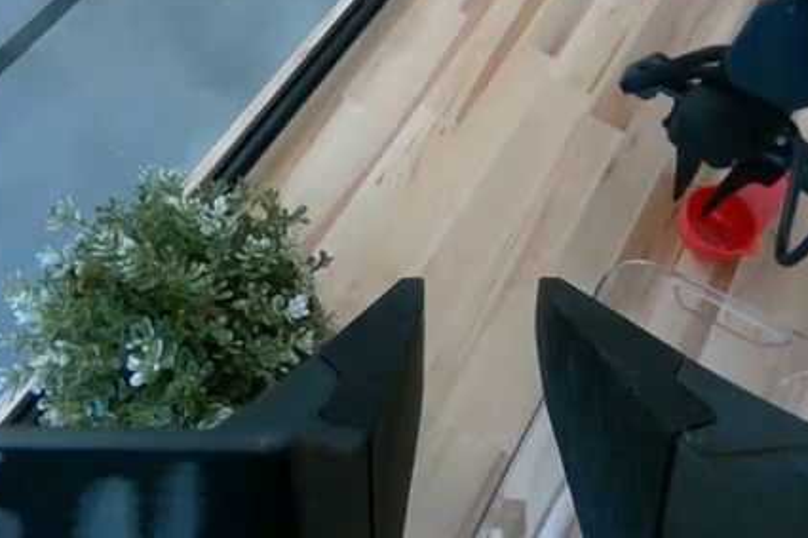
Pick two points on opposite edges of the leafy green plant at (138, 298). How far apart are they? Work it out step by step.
Actual span: about 14.7 cm
Opposite edges: (6, 298), (310, 298)
Span in pixels = 310 - 6 = 304 px
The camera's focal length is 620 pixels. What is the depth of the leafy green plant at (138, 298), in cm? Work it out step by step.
Distance = focal length * actual span / span in pixels = 620 * 14.7 / 304 = 30.0 cm
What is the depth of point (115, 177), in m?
1.53
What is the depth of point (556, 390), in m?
0.09
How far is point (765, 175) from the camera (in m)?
0.44
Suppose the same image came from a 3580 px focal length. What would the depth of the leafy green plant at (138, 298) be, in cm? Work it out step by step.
Distance = focal length * actual span / span in pixels = 3580 * 14.7 / 304 = 173.1 cm
